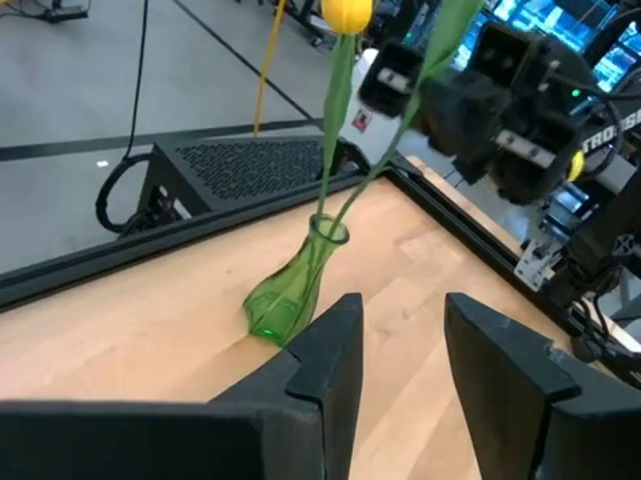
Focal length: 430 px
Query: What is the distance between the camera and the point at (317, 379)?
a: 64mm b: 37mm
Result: a
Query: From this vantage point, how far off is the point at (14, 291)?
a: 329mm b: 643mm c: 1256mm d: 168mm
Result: a
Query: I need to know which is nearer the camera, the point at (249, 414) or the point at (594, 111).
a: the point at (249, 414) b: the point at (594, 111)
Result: a
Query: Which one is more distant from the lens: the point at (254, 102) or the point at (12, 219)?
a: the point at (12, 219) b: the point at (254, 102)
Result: b
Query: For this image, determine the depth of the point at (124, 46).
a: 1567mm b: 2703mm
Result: b
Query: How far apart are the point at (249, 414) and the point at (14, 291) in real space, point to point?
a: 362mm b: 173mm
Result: a
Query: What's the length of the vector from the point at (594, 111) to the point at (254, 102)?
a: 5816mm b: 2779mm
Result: b
